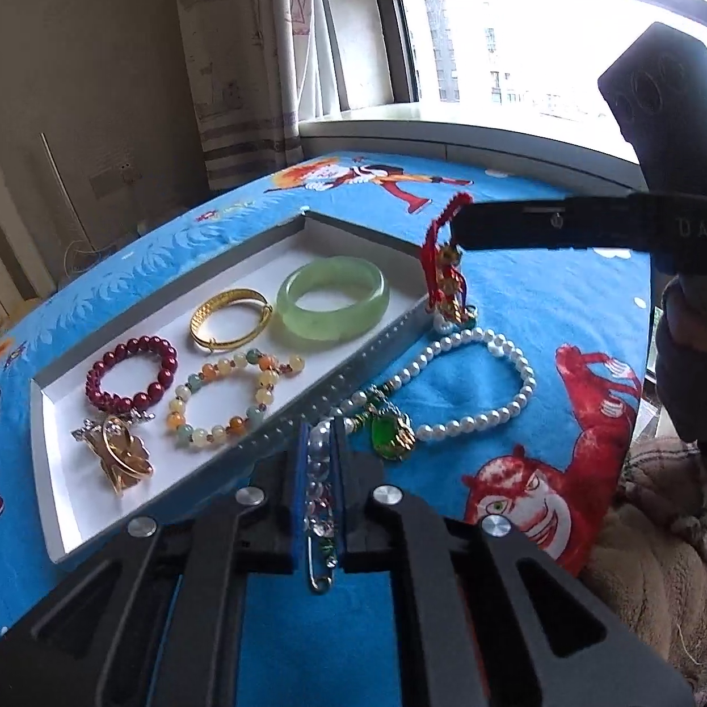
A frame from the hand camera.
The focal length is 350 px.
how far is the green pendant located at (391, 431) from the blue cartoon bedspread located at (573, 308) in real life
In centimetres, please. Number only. 17.4
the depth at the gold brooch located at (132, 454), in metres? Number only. 0.170
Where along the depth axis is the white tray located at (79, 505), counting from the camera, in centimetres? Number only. 15.7
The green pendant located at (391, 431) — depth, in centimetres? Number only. 16.4
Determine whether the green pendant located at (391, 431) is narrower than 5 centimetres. yes
